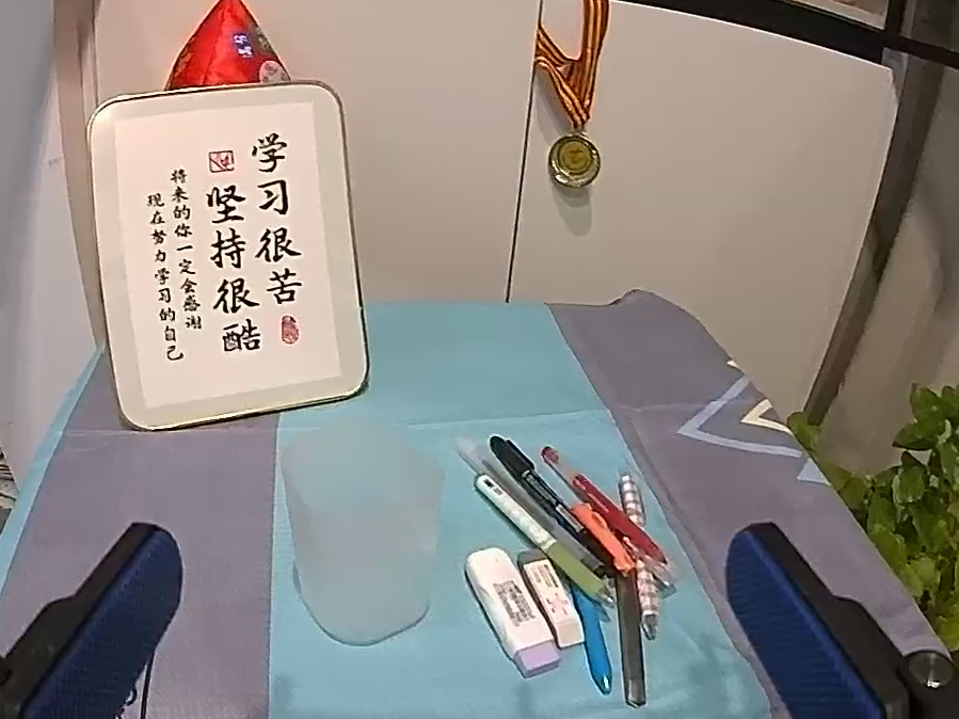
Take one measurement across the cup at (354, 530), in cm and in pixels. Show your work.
Real size ≈ 6.9 cm
Edges: (291, 539), (438, 520)
Size in pixels = √((438 - 291)² + (539 - 520)²) = 148 px
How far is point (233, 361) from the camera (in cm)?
45.6
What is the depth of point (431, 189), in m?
0.770
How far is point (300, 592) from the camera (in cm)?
34.0
